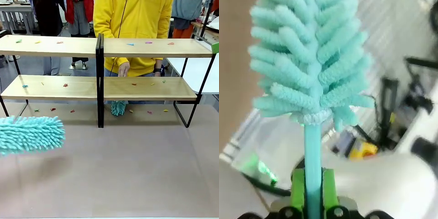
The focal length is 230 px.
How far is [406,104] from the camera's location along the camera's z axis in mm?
852

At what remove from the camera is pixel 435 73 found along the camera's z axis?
815mm

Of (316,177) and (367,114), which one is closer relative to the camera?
(316,177)

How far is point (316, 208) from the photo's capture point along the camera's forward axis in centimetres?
12.6

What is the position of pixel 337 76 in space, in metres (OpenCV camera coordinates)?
(0.005, -0.017, 0.119)

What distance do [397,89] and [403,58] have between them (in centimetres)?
11.9

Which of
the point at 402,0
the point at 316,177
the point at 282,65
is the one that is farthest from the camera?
the point at 402,0

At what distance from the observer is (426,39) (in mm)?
853

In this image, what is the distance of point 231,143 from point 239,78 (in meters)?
0.249

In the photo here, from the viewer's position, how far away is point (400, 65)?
2.622 feet

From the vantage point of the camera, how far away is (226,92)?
0.341 meters

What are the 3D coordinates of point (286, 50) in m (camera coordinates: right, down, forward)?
(-0.022, -0.032, 0.117)

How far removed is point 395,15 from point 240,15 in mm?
564

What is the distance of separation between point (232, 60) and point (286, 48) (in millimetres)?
256

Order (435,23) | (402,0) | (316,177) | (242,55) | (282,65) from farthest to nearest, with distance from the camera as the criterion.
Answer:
(435,23) > (402,0) > (242,55) > (316,177) > (282,65)

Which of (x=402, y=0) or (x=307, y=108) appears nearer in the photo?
(x=307, y=108)

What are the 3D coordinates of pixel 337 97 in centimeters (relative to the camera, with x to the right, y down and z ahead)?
(0.5, -0.6, 12.1)

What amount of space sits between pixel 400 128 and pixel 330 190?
76.4cm

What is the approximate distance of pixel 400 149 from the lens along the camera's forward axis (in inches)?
30.35

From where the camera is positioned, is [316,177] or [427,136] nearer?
[316,177]

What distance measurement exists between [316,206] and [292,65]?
3.20 inches

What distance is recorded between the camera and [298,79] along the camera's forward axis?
11.2 centimetres

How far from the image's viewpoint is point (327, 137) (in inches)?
26.12
